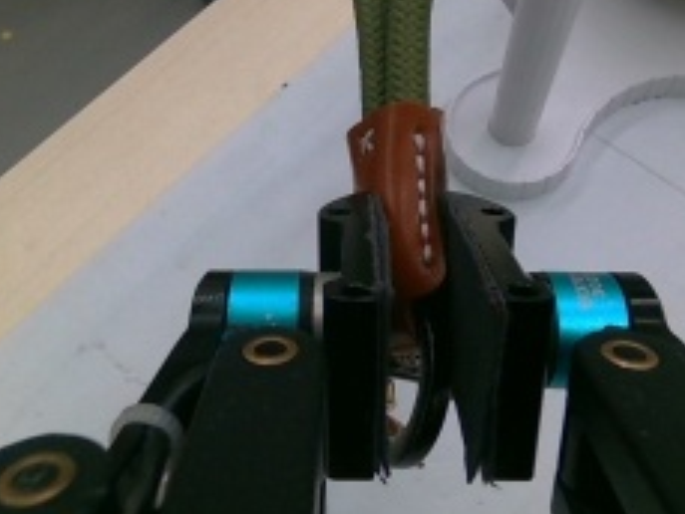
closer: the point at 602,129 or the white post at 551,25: white post at 551,25
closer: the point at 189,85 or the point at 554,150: point at 554,150
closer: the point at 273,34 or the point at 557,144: point at 557,144
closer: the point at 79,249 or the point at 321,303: point at 321,303
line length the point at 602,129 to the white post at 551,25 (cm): 10
